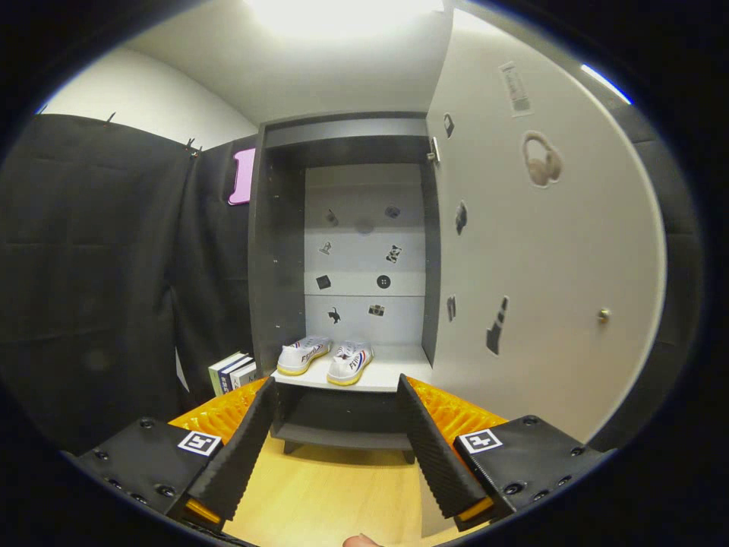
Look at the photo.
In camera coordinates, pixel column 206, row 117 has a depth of 41.6 in.
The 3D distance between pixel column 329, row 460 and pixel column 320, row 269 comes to 23.7 in.
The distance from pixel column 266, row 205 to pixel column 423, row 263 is 17.3 in.
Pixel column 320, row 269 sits 27.6 in from the camera.
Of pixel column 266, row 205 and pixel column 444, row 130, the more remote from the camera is pixel column 266, row 205.
